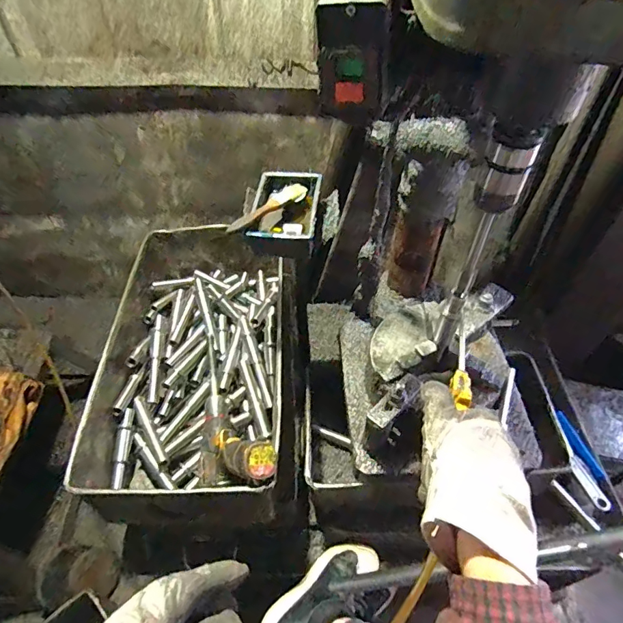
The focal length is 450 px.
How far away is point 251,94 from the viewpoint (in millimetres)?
1284

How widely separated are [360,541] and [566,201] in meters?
1.164

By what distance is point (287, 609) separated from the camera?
2.444ft

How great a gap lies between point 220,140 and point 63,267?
3.048ft

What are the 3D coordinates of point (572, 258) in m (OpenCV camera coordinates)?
(0.763, -0.155, 1.325)

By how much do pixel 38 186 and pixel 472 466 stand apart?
1.633 metres

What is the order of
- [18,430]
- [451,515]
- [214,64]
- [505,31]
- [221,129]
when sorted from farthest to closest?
[221,129]
[214,64]
[18,430]
[451,515]
[505,31]

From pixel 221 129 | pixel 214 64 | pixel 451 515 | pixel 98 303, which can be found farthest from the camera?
pixel 98 303

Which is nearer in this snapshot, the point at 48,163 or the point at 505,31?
the point at 505,31

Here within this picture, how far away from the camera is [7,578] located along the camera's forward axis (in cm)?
132.6

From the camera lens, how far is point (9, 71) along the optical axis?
46.20 inches

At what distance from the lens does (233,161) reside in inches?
56.67

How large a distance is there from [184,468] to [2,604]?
1017 mm

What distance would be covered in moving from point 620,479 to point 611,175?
0.900 meters

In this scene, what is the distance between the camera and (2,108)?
4.024 ft

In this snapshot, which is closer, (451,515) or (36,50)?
(451,515)

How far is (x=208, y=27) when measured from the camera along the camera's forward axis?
3.630 ft

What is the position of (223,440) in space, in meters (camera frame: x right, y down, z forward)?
(-0.147, 0.215, 0.757)

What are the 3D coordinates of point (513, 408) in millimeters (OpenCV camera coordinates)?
(315, 151, 706)

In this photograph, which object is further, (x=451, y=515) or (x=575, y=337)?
(x=575, y=337)

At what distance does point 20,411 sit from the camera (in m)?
1.073

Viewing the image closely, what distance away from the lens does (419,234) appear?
2.436 ft

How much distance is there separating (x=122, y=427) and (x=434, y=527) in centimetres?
65.8
